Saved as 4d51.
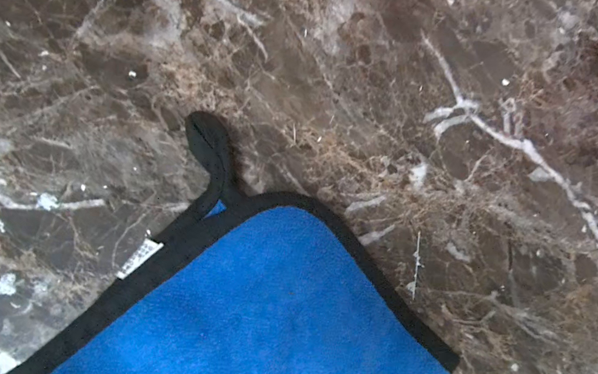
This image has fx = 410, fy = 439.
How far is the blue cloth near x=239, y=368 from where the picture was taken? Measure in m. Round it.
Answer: 0.19
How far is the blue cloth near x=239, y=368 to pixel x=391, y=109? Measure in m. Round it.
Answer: 0.15
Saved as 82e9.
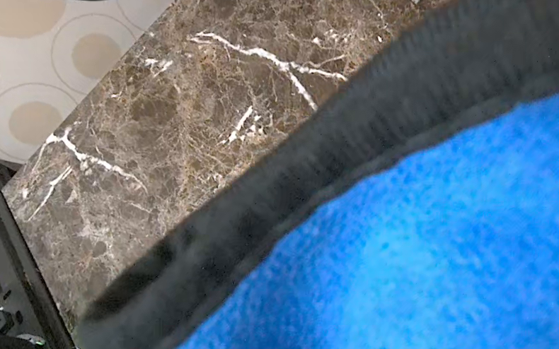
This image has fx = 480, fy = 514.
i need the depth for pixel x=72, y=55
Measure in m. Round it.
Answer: 0.69
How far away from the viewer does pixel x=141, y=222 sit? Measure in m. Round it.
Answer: 0.51
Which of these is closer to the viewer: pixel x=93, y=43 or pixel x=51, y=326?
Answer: pixel x=51, y=326
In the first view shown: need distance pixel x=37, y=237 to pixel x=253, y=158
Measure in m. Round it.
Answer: 0.11
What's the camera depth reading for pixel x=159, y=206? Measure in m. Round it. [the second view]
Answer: 0.50
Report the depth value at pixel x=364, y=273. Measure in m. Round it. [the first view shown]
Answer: 0.20
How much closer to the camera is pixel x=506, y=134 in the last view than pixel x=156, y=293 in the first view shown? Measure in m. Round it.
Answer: 0.14
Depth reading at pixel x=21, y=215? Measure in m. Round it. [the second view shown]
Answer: 0.61
